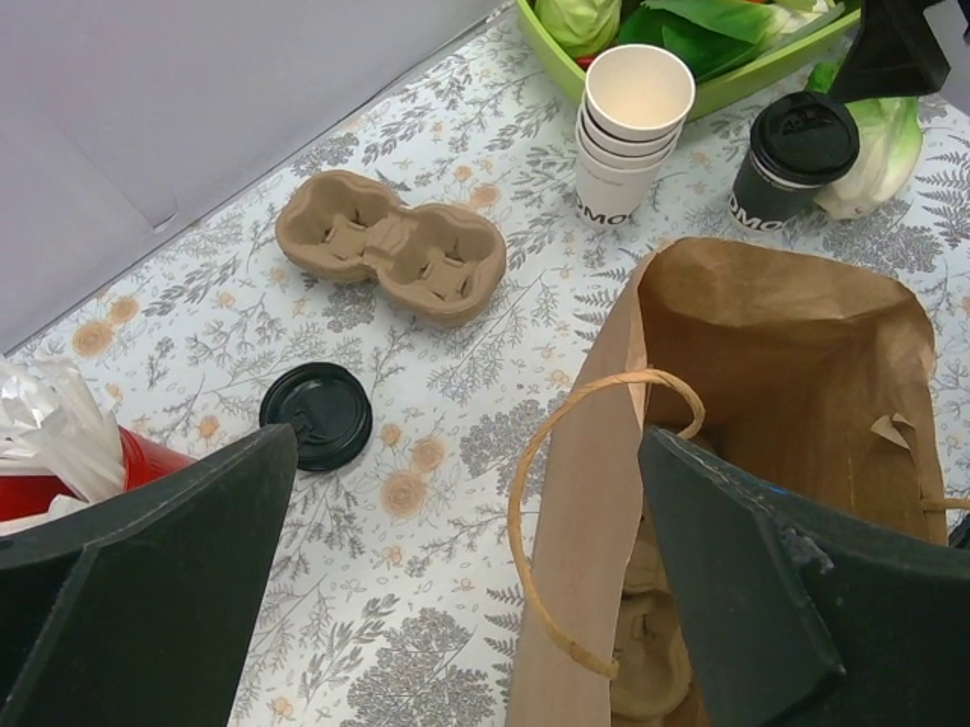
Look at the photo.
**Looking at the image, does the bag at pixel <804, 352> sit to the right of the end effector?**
Yes.

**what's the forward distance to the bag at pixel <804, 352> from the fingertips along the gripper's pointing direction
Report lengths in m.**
~0.120 metres.

